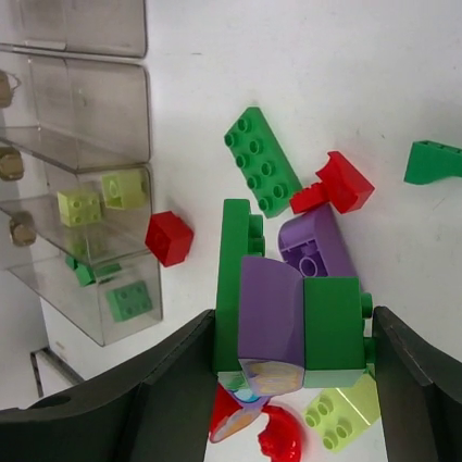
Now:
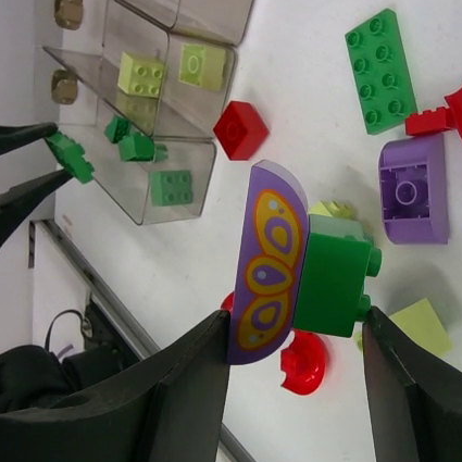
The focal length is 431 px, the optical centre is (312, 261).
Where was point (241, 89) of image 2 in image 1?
[162, 200]
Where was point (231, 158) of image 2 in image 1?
[165, 265]
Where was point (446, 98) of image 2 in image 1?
[317, 173]
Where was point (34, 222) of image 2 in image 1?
[34, 352]
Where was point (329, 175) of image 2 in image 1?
hidden
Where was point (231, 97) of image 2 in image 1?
[155, 209]
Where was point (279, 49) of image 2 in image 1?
[181, 158]
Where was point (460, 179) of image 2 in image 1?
[356, 241]
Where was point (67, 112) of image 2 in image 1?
[35, 249]
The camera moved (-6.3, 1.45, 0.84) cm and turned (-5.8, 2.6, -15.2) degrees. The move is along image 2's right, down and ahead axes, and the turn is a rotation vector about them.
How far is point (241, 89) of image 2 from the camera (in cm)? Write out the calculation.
Match in image 1: (162, 200)
Lens distortion: small
Corrected for the turn = (162, 200) rotated by (5.8, -2.6, 15.2) degrees = (164, 112)
Shift in x = 164 - 241 = -77 px
Pixels from centre = 164 - 312 = -148 px
Depth = (focal length * move right - pixels from centre * move ahead) / shift = (431 * (-6.3) - (-148) * 0.84) / (-77) = (-2715.3 - (-124.32)) / (-77) = -2590.98 / (-77) = 33.6 cm
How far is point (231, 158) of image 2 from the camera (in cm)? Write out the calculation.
Match in image 1: (165, 265)
Lens distortion: small
Corrected for the turn = (165, 265) rotated by (5.8, -2.6, 15.2) degrees = (152, 179)
Shift in x = 152 - 231 = -79 px
Pixels from centre = 152 - 312 = -160 px
Depth = (focal length * move right - pixels from centre * move ahead) / shift = (431 * (-6.3) - (-160) * 0.84) / (-79) = (-2715.3 - (-134.4)) / (-79) = -2580.9 / (-79) = 32.7 cm
